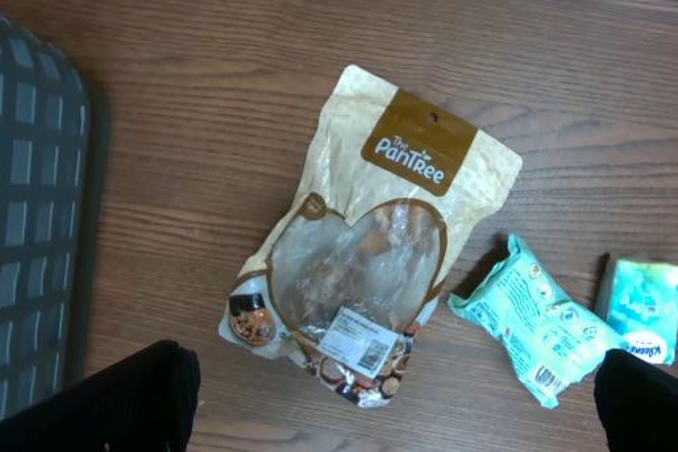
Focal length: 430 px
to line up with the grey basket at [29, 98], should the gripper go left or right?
left
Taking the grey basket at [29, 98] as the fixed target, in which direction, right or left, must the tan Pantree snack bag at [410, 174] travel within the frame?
left
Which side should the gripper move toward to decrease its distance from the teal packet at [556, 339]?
right
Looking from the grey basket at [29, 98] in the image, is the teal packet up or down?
down
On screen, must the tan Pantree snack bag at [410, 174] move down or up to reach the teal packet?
down
